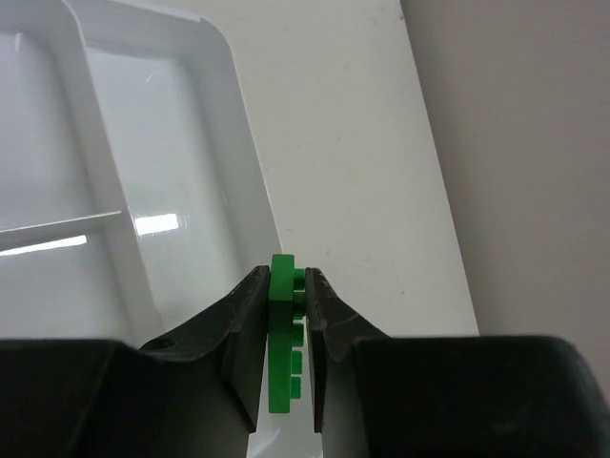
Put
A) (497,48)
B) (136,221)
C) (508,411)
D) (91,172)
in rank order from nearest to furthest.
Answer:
(508,411) < (91,172) < (136,221) < (497,48)

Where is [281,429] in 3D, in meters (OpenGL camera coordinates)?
(-0.017, -0.133, -0.253)

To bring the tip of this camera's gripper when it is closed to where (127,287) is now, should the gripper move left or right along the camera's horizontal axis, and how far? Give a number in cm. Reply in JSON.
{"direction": "left", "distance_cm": 8.4}

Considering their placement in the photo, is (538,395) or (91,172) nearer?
(538,395)

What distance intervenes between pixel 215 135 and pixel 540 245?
1.527 feet

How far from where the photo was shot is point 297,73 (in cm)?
33.6

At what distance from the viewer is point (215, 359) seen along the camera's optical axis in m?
0.06

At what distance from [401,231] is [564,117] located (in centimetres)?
26.2

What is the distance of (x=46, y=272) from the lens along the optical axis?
171mm

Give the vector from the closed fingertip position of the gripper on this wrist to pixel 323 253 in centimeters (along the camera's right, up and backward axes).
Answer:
(2.0, 0.0, -17.2)

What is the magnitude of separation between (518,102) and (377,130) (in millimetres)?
220

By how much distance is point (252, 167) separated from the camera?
228mm

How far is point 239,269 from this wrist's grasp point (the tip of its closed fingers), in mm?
108

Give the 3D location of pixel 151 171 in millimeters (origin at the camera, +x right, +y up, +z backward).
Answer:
(-91, 37, -217)

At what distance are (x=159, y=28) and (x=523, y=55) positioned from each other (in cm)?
47.4

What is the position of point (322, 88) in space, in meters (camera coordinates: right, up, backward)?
(0.015, 0.142, -0.361)

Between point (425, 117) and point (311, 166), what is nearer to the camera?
point (311, 166)

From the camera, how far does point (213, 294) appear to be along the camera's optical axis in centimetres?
23.4

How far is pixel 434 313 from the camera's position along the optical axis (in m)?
0.45

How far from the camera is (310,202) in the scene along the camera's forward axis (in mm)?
320

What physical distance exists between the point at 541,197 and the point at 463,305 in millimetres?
179

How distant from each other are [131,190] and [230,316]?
0.14 meters

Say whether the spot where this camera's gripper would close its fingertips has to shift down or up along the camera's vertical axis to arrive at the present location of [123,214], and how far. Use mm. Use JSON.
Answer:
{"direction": "up", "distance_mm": 25}

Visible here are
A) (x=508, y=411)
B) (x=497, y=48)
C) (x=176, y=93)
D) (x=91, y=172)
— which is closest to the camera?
(x=508, y=411)

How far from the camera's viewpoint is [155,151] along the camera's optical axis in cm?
22.2

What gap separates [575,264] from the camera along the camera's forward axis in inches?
18.88

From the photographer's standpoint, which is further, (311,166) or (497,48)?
(497,48)
